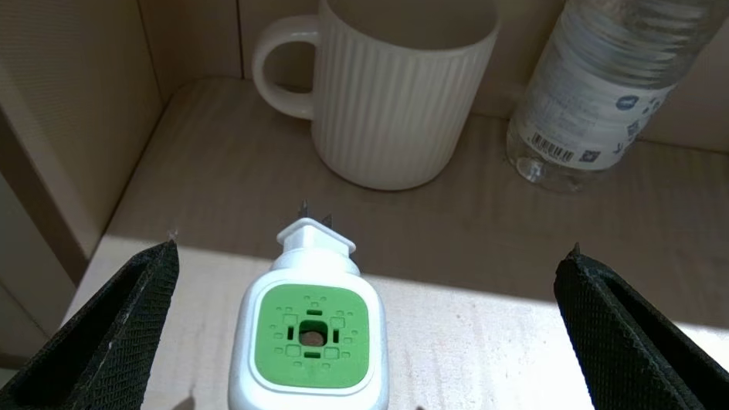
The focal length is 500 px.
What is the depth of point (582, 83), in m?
0.253
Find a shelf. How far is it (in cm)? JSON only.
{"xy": [488, 365], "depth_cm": 25.0}
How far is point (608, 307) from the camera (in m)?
0.099
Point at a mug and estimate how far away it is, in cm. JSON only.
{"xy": [400, 94], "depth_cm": 24.4}
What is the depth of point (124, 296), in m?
0.101
